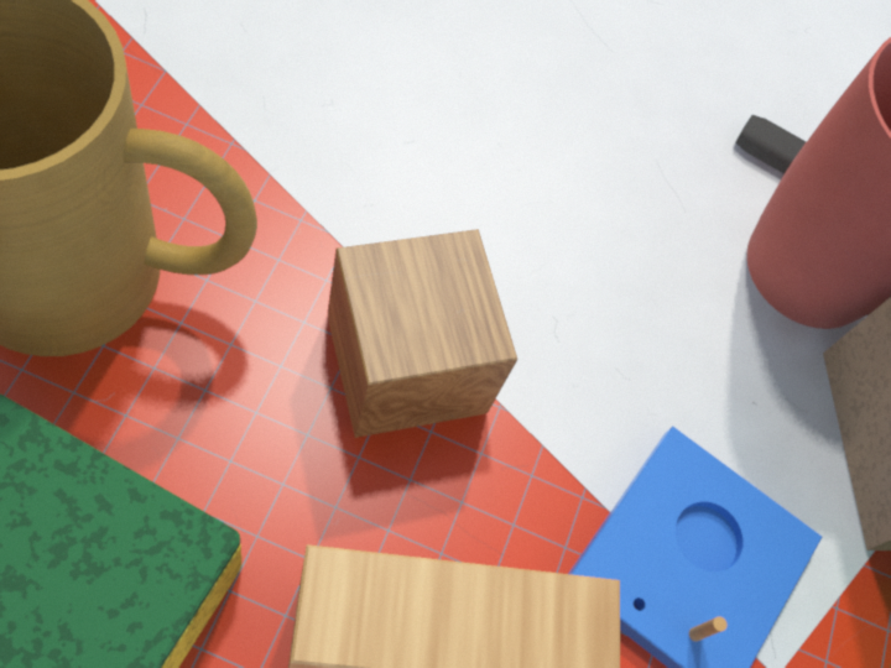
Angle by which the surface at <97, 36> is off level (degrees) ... 90
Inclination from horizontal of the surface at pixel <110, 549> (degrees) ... 0
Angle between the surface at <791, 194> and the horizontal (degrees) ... 87
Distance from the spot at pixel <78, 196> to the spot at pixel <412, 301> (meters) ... 0.11
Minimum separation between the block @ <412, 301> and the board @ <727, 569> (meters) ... 0.06
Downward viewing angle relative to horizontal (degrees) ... 63
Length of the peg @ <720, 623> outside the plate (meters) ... 0.02
